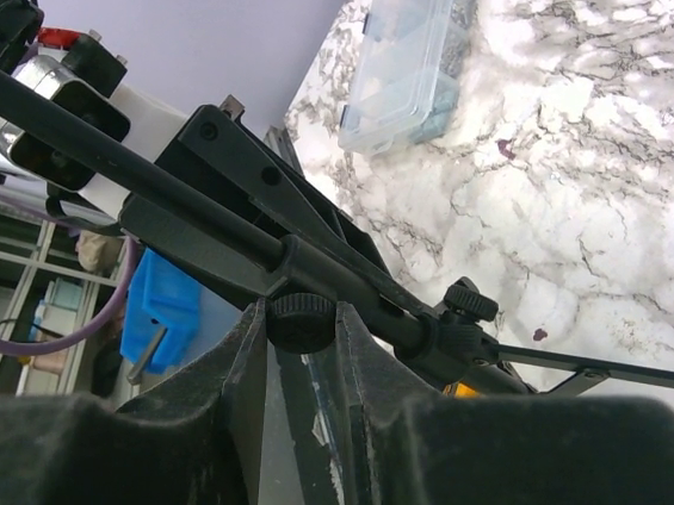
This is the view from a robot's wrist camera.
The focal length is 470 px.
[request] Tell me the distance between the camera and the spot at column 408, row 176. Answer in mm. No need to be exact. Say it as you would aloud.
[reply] four hundred fifty-six millimetres
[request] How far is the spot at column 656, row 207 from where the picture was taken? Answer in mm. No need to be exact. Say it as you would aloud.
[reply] two hundred fifty-one millimetres
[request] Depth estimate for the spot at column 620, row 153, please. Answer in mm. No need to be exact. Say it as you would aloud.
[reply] two hundred seventy-seven millimetres
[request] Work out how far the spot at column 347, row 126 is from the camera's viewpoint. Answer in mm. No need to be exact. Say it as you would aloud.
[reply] four hundred ninety-nine millimetres
